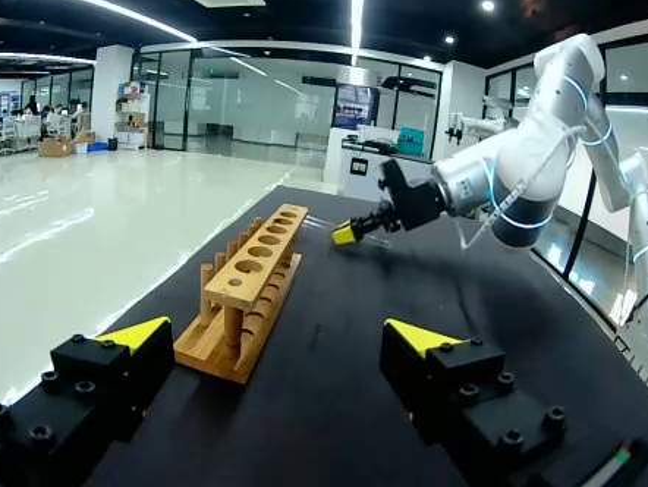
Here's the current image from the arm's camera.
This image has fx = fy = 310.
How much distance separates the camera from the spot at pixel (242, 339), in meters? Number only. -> 0.262
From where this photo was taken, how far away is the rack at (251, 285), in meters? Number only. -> 0.226
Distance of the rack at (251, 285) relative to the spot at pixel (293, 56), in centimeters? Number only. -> 601.3
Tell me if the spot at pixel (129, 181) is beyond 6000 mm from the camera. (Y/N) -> N
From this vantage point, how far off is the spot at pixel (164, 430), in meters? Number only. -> 0.167
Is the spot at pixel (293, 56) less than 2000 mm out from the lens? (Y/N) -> N
